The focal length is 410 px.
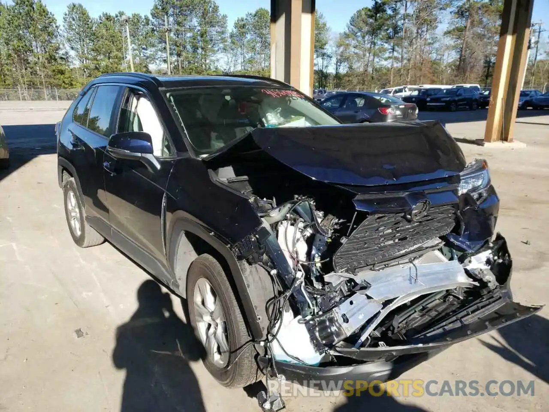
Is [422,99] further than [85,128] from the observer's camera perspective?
Yes

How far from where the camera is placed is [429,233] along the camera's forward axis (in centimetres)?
252

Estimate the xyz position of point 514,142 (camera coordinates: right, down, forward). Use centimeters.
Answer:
(747, -199, 1276)

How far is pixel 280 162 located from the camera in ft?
7.67

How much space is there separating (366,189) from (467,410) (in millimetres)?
1488

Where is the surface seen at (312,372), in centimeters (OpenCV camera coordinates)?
(19, 84, 206)

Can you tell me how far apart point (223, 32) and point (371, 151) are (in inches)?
2568

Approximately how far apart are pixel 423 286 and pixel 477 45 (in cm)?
6407

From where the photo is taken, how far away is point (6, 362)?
286 cm

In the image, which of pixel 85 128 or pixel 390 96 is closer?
pixel 85 128

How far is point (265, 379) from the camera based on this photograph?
7.64ft

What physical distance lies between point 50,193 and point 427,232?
22.8 ft

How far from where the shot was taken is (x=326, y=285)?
2283 millimetres

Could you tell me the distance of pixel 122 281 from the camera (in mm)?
4012

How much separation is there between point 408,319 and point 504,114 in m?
12.5

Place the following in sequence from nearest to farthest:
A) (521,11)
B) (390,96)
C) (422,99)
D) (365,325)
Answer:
1. (365,325)
2. (521,11)
3. (390,96)
4. (422,99)

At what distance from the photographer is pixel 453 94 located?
30297mm

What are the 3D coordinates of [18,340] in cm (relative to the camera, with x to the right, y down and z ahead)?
(-194, 102, 311)

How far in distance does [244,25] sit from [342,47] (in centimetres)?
1751

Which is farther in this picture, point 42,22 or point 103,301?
point 42,22

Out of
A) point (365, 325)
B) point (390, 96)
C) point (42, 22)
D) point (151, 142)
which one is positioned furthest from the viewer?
point (42, 22)

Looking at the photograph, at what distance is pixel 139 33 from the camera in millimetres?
61562

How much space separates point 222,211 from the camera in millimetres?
2363
